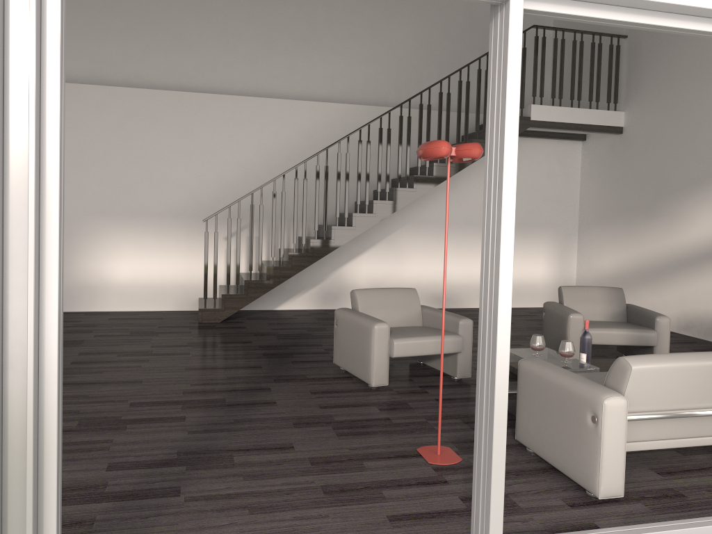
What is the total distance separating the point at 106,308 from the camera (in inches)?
326

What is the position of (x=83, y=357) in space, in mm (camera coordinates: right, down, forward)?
(-2512, 1051, 5687)

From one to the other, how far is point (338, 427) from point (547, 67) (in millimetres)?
8786

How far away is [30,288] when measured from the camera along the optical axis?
1.83 m

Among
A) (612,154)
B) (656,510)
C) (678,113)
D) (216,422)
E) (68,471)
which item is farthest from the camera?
(612,154)

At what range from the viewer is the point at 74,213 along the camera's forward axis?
8130mm

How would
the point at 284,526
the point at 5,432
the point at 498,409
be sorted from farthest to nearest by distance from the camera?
the point at 284,526, the point at 498,409, the point at 5,432

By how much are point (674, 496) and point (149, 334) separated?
539cm

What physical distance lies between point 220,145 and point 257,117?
0.66 metres

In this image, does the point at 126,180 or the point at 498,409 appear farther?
the point at 126,180

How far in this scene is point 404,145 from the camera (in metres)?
9.19

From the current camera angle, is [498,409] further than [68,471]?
No

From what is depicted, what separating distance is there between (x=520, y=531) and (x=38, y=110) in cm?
252

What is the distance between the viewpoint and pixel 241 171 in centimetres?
863

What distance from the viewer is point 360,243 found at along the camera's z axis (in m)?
9.10

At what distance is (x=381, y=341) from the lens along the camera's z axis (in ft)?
15.9

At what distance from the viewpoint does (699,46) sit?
7620 mm

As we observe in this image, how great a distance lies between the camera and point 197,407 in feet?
14.2

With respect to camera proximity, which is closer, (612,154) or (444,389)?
(444,389)

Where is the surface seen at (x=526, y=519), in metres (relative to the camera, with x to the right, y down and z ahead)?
(0.78, 1.27, 2.83)

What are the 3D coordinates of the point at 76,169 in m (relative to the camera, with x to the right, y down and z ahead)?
(-3.68, -0.97, 8.10)

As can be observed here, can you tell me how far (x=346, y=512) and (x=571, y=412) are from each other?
126 centimetres

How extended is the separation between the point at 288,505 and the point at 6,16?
230cm
